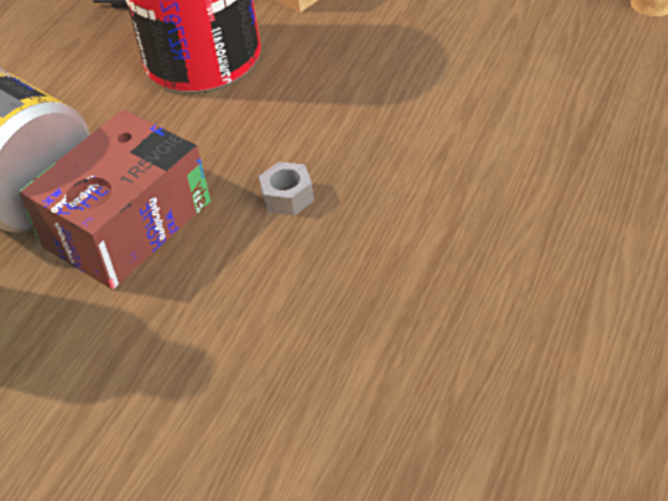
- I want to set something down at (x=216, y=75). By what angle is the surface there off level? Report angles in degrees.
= 90
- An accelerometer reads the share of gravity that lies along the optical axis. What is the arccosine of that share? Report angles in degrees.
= 43
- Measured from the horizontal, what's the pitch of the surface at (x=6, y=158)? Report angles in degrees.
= 90
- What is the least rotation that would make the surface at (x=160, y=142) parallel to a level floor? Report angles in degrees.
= 0
